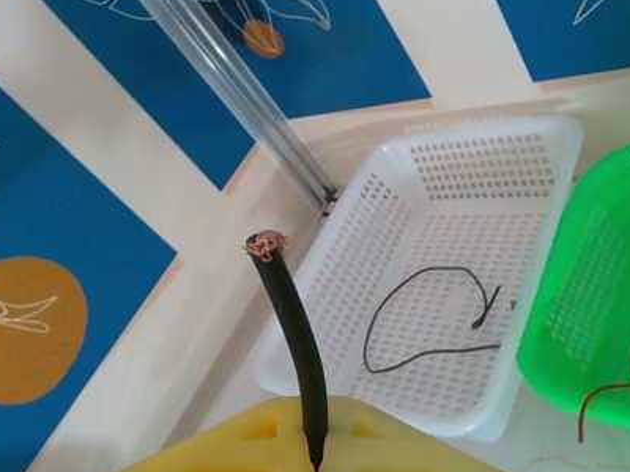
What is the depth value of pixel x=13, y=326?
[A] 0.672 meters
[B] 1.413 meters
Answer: A
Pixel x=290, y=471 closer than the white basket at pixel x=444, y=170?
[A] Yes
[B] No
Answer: A
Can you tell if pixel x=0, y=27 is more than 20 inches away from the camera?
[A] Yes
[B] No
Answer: A
